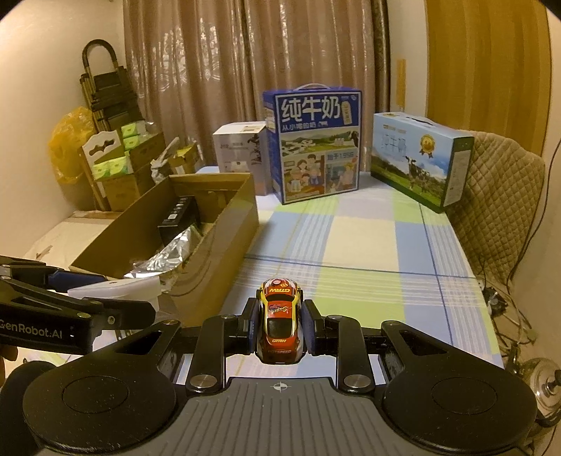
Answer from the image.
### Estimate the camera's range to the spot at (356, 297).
approx. 16.1 inches

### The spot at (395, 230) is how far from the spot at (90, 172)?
approx. 62.6 inches

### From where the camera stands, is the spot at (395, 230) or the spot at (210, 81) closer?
the spot at (395, 230)

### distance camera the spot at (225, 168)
approx. 27.3 inches

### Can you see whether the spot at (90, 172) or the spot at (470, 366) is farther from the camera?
the spot at (90, 172)

